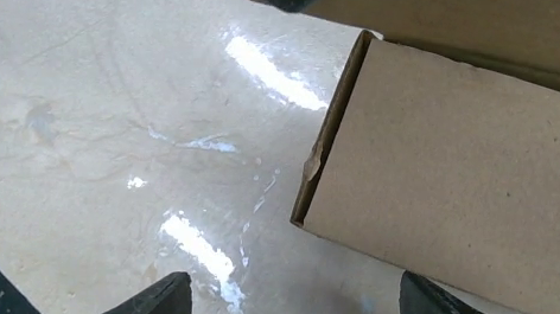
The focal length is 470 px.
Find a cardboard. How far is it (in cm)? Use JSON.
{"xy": [510, 190], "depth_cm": 10.7}
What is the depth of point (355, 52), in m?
0.117
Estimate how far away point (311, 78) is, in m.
0.212
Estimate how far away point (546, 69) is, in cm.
9.9
